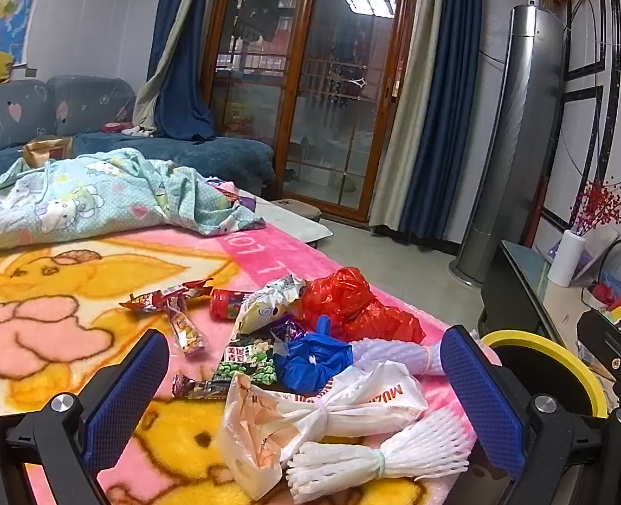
Prompt: What's the z-distance of the white plastic bag @ (344,411) from the camera? Round it.
Response: The depth is 23 centimeters.

Prompt: Compute the depth of the red bag @ (355,302) in camera coordinates. Round it.
Response: Close to 34 centimeters.

Prompt: Let me check the distance from the crumpled light-blue quilt @ (57,208) to the pink cartoon blanket @ (30,311). Round it.
Response: Close to 22 centimeters.

Prompt: Which object has the greater depth, the blue sofa @ (30,126) or the blue bag @ (312,359)?
Response: That's the blue sofa.

Prompt: Measure the straight-line distance from the blue bag @ (312,359) to the white plastic bag @ (344,411). Round it.
Response: It comes to 7 centimeters.

Prompt: How far off is the blue sofa @ (30,126) from the red bag @ (355,302)? Round it.
Response: roughly 268 centimeters

